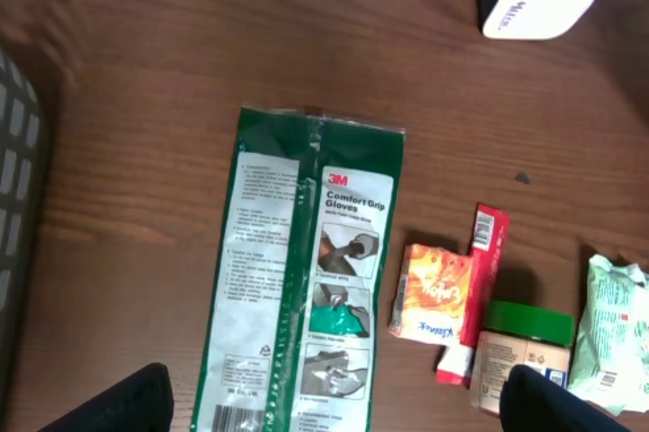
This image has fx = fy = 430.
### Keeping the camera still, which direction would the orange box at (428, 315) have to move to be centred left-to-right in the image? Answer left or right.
Left.

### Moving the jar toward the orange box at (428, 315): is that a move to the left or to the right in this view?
Left.

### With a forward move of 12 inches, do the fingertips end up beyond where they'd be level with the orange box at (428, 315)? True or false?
True.

